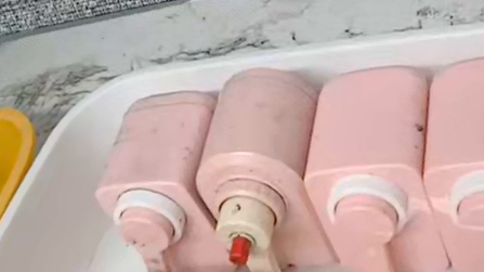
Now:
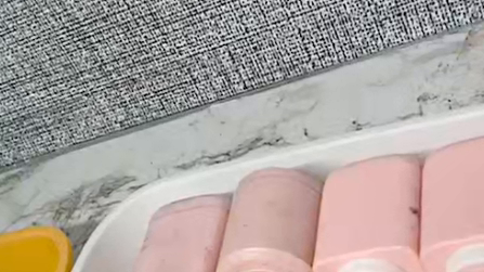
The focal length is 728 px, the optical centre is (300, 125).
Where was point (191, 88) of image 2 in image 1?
out of view
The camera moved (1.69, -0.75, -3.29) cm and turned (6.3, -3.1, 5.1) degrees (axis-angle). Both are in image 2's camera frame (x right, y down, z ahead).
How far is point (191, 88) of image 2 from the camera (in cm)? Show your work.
Same point in image 1: out of view, so can't triangulate
Depth ≈ 71.3 cm
